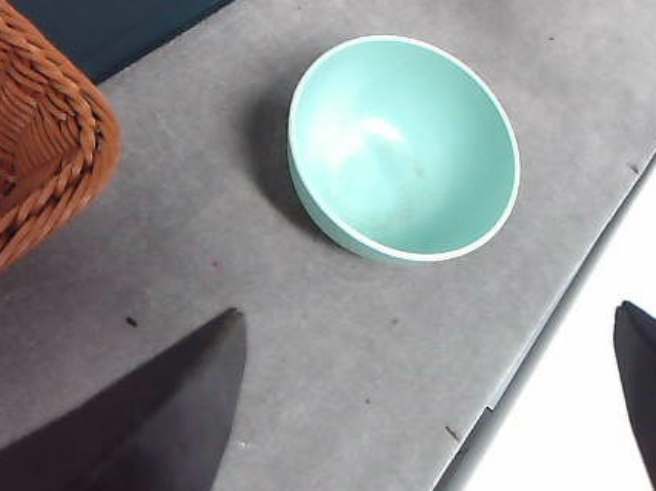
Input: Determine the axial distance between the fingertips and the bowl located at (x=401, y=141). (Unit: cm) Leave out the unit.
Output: 26.9
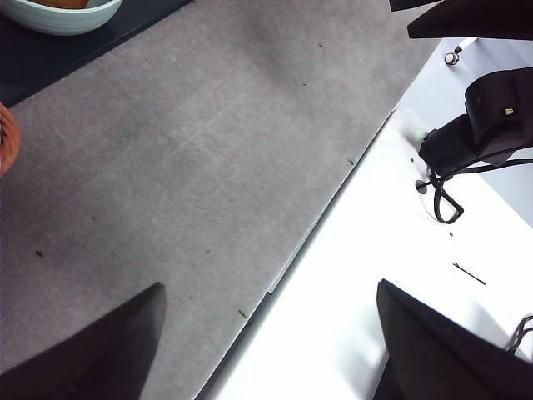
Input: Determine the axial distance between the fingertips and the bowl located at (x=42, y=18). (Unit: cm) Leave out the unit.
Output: 19.8
